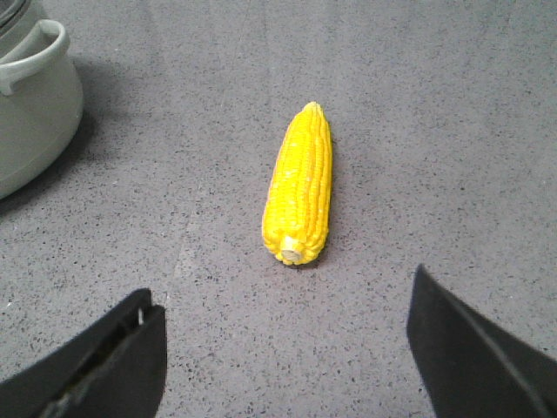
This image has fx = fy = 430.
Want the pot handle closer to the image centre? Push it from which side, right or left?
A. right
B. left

B.

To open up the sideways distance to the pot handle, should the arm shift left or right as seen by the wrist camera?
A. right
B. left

A.

